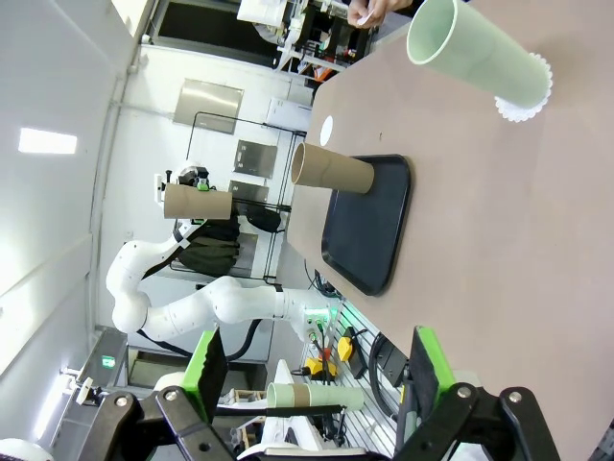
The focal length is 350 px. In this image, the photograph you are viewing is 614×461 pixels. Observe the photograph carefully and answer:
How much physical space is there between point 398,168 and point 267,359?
175.54 inches

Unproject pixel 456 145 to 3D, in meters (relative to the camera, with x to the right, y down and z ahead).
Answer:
(0.212, -0.139, 0.470)

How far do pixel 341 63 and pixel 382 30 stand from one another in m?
0.565

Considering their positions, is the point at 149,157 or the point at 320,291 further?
the point at 149,157

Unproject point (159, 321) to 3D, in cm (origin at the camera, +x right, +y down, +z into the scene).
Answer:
(-46.2, 24.7, 97.0)

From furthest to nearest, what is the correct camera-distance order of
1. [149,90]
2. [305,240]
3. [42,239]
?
[149,90] → [42,239] → [305,240]

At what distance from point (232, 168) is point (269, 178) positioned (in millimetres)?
491

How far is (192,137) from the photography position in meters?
4.132

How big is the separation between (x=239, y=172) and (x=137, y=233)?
1574 millimetres

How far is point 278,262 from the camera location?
470.6cm

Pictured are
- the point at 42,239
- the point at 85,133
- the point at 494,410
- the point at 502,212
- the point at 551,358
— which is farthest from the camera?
the point at 85,133

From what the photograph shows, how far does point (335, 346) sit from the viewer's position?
3.576ft

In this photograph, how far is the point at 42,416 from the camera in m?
2.394

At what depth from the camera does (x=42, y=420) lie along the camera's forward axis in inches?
93.84

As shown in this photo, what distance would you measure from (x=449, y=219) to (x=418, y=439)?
0.439 metres

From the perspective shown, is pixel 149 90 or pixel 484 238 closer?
pixel 484 238

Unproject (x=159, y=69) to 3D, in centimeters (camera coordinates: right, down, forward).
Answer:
(-198.9, -222.3, 388.2)

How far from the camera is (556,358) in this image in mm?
272

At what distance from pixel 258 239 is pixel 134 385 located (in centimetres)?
303.8

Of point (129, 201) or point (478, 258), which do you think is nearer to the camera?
point (478, 258)

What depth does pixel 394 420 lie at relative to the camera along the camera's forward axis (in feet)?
2.367

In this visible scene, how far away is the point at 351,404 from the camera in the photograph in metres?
0.853

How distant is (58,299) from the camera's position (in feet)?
9.267
